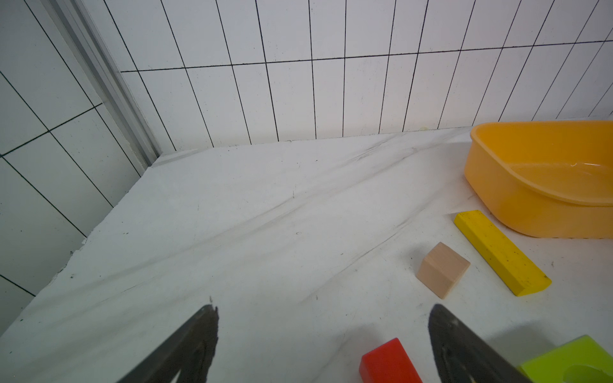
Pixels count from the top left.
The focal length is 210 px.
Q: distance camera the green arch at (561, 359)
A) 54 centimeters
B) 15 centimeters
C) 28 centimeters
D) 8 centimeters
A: B
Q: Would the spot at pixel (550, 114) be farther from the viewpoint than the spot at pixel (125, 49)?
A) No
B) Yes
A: B
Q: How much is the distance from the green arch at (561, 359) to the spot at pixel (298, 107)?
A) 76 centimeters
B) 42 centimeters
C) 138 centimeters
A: B
